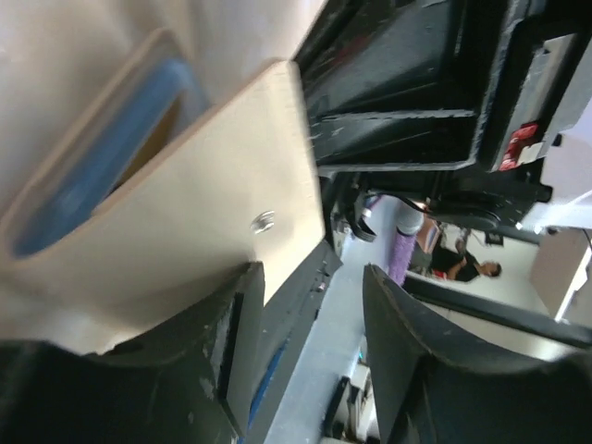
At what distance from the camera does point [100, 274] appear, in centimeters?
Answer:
10.0 cm
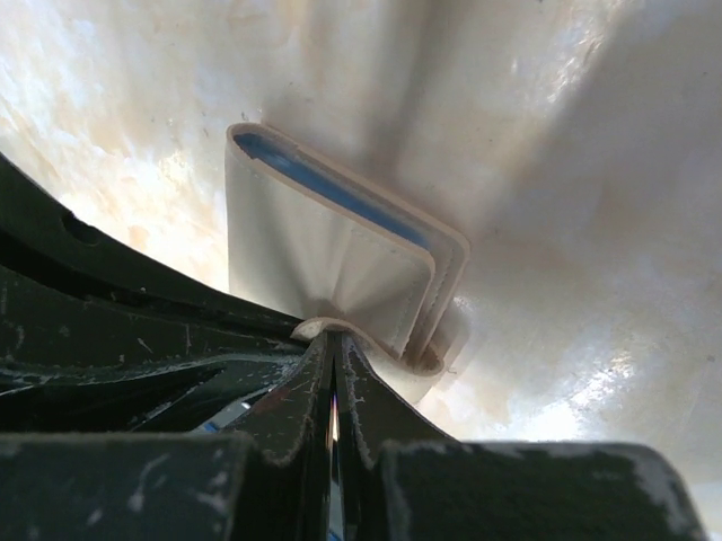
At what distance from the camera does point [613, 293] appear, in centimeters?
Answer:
11.0 cm
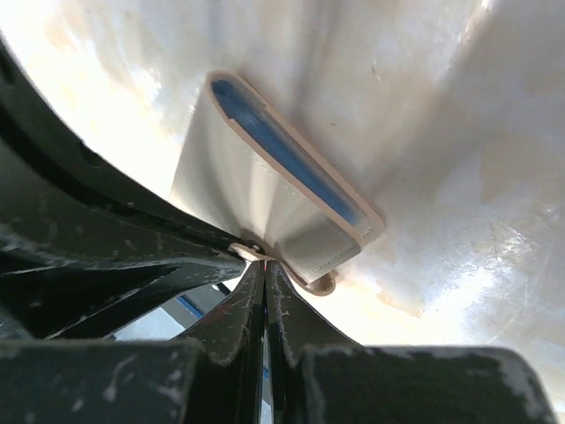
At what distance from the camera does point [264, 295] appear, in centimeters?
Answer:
10.7 cm
